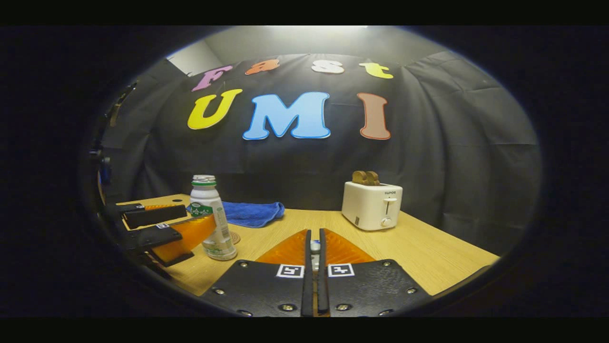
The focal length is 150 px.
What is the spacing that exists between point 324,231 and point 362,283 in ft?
0.283

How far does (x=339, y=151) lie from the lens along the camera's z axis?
56.5 cm

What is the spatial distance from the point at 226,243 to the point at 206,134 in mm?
600

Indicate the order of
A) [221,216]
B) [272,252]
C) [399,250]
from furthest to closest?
[399,250] → [221,216] → [272,252]

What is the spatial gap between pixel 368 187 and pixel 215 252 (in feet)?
1.379

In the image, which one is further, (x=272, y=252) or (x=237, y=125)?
(x=237, y=125)

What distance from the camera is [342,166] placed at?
57.4 centimetres

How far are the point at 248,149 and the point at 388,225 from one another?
23.86 inches

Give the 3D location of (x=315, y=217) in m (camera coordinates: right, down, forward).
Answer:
(0.040, 0.146, 0.520)

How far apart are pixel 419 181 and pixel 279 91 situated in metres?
0.797

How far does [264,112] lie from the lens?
0.523m

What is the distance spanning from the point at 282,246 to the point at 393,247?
0.314 metres

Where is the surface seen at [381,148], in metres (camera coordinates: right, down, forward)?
(0.347, -0.177, 0.563)

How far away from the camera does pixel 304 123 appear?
0.541m

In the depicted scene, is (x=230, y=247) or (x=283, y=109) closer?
(x=230, y=247)

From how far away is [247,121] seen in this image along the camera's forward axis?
524mm

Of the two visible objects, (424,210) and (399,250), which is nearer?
(399,250)

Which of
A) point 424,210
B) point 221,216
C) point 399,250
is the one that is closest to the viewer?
point 221,216

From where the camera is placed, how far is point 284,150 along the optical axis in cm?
55.6

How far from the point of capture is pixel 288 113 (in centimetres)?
53.0

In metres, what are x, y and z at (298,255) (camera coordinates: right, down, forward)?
(-0.005, 0.060, 0.092)

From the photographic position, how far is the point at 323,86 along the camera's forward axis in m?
0.521

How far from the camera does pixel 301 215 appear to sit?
0.541 metres
